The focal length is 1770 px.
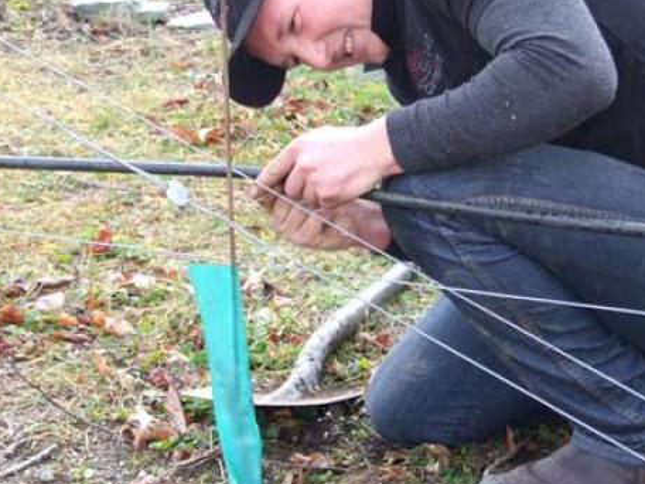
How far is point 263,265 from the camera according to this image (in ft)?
16.1

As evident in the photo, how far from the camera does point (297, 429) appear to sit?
13.0ft

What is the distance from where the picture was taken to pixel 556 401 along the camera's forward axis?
3.41 meters

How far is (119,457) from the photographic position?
393 centimetres

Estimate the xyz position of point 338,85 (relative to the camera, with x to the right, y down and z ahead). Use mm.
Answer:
(59, -568, 6427)

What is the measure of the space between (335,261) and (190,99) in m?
1.77

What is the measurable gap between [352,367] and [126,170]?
1.15 meters

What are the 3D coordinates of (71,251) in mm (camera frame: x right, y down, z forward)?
(-719, 26, 5116)

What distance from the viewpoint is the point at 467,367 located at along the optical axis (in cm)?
372

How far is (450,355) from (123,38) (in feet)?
13.2

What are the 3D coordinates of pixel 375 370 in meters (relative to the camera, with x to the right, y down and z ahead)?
(0.12, 0.29, 4.02)

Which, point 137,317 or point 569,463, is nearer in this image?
point 569,463

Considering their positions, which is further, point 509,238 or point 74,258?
point 74,258

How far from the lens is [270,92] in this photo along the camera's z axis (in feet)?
11.4

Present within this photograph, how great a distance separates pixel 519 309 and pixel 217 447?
3.00 ft

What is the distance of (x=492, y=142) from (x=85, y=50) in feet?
14.7

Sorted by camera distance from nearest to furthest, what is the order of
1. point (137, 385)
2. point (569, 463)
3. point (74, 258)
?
point (569, 463), point (137, 385), point (74, 258)

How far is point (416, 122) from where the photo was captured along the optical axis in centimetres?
306

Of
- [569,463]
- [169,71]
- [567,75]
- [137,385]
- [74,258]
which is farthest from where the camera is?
[169,71]

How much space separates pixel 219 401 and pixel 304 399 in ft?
2.61

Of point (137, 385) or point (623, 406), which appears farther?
point (137, 385)

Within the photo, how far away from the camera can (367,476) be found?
377 centimetres

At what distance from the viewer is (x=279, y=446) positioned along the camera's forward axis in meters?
3.93
